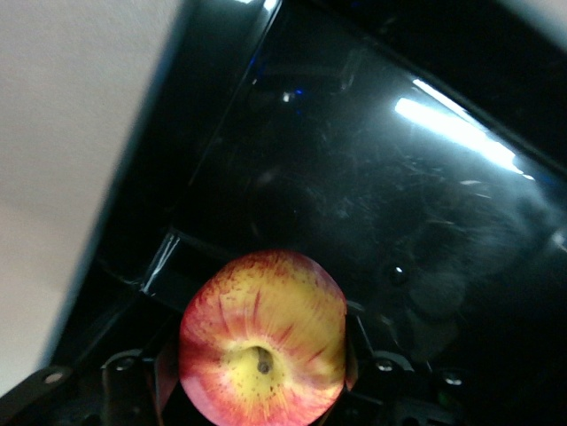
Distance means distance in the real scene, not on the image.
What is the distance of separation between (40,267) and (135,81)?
15.6 cm

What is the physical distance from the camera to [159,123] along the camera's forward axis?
20.4 centimetres

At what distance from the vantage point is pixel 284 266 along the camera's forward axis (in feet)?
0.447

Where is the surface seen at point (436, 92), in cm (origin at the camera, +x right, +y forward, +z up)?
(8.3, 18.9, 6.9)

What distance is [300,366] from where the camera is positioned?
0.400 ft

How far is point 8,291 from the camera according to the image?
258 millimetres

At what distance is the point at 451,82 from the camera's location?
0.610ft

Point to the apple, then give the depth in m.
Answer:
[263, 337], 0.122 m

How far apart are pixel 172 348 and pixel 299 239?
10.9cm

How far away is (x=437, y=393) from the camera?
0.107m

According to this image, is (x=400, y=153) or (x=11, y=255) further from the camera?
(x=11, y=255)

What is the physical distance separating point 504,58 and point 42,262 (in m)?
0.321

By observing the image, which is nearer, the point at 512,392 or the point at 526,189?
the point at 526,189

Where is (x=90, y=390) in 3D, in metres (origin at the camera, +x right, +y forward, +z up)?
(-0.061, 0.105, -0.054)

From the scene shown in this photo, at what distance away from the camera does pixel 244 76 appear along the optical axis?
19.1 centimetres

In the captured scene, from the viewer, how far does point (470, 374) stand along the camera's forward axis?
0.258 metres

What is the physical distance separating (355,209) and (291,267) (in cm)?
9.3

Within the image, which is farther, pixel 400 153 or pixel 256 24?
pixel 400 153
